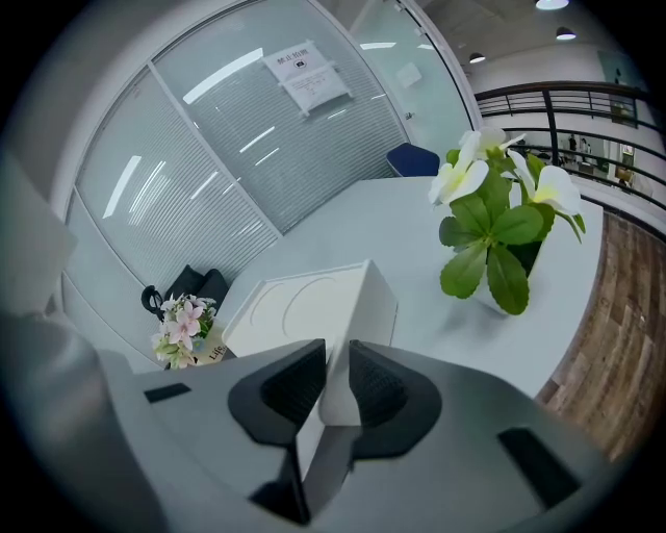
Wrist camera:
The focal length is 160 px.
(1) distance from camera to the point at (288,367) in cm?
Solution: 6.5
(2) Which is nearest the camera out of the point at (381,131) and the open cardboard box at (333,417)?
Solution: No open cardboard box in this image.
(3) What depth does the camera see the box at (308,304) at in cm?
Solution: 17.6
